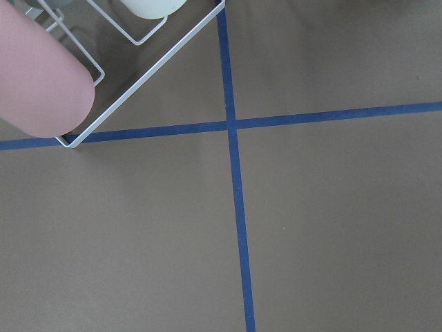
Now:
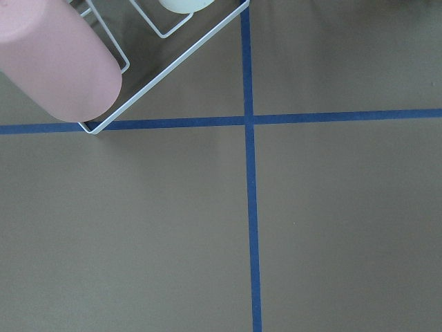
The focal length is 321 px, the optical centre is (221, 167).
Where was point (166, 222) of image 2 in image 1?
[151, 234]
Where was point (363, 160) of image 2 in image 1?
[351, 159]
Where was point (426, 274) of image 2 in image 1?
[421, 273]
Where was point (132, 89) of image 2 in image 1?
[108, 100]
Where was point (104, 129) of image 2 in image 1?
[83, 142]
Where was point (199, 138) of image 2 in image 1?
[181, 146]
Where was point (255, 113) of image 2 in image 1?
[237, 117]
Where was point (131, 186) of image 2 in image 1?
[114, 199]
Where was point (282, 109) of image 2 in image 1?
[265, 112]
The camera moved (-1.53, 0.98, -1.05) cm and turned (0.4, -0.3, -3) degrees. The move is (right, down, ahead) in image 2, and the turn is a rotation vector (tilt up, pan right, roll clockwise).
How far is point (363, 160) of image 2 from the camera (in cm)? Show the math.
In image 1: (351, 159)
Lens distortion: small
With the camera's turn undone = (351, 159) rotated by (-0.4, 0.3, 3) degrees = (353, 168)
Disparity in x = 353 - 363 = -10 px
Pixels from centre = 353 - 221 = 132 px
Depth = (focal length * move right - pixels from centre * move ahead) / disparity = (321 * (-1.53) - 132 * (-1.05)) / (-10) = (-491.13 - (-138.6)) / (-10) = -352.53 / (-10) = 35.3 cm
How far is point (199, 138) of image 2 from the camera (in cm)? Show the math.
In image 1: (181, 146)
Lens distortion: small
With the camera's turn undone = (181, 146) rotated by (-0.4, 0.3, 3) degrees = (184, 146)
Disparity in x = 184 - 199 = -15 px
Pixels from centre = 184 - 221 = -37 px
Depth = (focal length * move right - pixels from centre * move ahead) / disparity = (321 * (-1.53) - (-37) * (-1.05)) / (-15) = (-491.13 - 38.85) / (-15) = -529.98 / (-15) = 35.3 cm
